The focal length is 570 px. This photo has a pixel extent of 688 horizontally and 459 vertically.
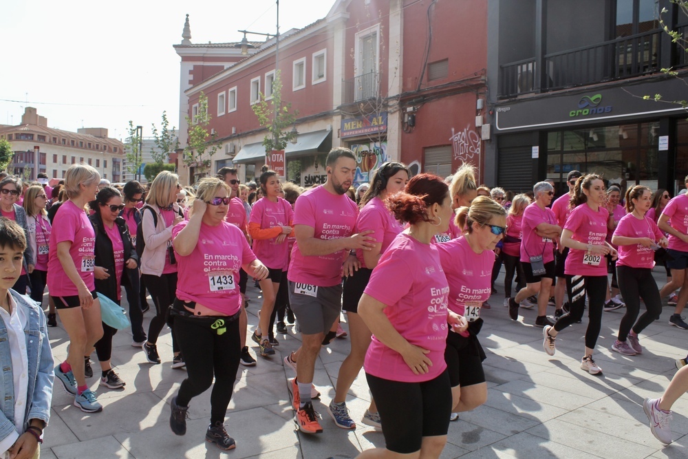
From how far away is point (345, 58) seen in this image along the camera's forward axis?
2203 centimetres

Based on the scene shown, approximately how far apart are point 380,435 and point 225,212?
1963 millimetres

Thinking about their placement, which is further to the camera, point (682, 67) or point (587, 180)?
point (682, 67)

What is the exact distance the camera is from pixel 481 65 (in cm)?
1594

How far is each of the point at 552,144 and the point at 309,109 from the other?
12.6m

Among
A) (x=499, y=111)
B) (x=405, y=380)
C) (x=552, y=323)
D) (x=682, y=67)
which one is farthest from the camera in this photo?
(x=499, y=111)

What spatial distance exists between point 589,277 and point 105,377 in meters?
4.79

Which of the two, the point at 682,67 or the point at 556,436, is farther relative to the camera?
the point at 682,67

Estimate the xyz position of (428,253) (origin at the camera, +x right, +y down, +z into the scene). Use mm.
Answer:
(425, 121, 2854)

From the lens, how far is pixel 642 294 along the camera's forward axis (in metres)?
6.18

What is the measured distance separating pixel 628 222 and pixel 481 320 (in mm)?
3634

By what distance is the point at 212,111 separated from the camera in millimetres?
34625

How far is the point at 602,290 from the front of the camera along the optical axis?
5742 mm

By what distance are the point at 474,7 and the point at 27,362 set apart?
1627cm

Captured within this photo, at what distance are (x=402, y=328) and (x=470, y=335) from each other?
0.88 m

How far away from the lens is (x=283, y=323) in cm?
739

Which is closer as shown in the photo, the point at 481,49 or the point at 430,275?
the point at 430,275

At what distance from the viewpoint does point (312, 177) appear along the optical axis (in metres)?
24.5

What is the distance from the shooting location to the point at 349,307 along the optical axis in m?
4.25

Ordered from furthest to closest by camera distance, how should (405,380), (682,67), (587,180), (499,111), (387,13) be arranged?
1. (387,13)
2. (499,111)
3. (682,67)
4. (587,180)
5. (405,380)

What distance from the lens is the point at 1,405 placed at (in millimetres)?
2203

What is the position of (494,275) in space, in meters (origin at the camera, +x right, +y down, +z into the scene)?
(2.78, 0.85, 10.46)

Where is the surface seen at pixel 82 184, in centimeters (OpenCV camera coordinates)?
(-212, -36, 458)
